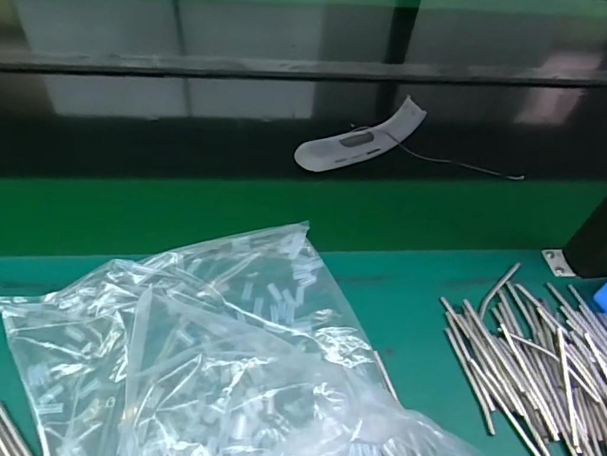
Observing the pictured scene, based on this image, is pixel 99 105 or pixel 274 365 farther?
pixel 99 105

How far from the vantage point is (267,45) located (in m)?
1.736

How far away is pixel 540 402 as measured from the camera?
422mm

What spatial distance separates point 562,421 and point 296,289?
27.8cm

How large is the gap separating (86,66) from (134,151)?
58.4 centimetres

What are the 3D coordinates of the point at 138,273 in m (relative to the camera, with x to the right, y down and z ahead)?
(-0.173, 0.048, 0.474)

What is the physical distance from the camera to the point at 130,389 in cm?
39.1

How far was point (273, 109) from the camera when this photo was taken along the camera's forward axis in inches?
74.73

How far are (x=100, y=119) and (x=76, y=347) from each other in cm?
106.4

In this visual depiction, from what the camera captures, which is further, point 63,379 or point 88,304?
point 88,304

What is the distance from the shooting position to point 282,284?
487 millimetres

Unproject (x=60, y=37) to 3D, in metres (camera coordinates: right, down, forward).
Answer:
(-1.029, -0.804, 1.904)

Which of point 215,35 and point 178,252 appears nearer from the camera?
point 178,252

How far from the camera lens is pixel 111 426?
1.231 ft

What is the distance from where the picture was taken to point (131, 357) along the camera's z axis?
1.319 feet

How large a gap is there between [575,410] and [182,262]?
415mm

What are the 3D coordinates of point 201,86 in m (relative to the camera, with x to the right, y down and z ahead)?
(-0.406, -0.561, 1.792)

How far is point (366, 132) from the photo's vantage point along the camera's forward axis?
0.679 m

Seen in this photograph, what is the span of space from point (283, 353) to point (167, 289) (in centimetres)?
13.9

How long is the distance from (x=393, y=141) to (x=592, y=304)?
33.0cm

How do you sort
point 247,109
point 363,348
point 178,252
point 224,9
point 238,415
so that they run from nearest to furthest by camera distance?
point 238,415, point 363,348, point 178,252, point 224,9, point 247,109

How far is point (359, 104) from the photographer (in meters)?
1.820

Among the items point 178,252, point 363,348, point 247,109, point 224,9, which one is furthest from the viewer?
point 247,109
